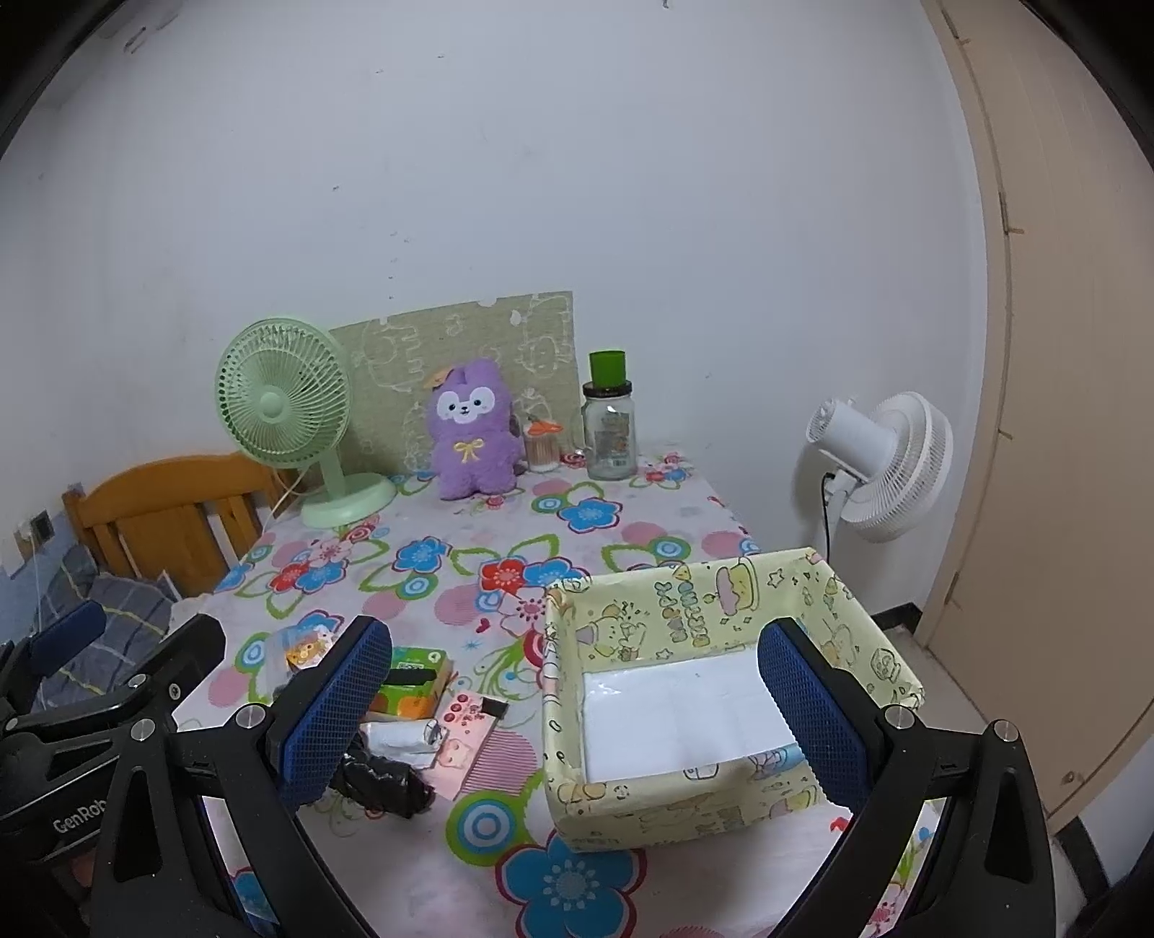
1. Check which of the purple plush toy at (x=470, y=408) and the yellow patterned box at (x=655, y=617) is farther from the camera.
It would be the purple plush toy.
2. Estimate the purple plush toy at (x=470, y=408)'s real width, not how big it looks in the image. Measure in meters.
Approximately 0.12 meters.
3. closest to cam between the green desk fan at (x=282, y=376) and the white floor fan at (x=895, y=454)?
Pretty sure it's the green desk fan.
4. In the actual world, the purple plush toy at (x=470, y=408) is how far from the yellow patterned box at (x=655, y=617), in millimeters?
It comes to 464 millimeters.
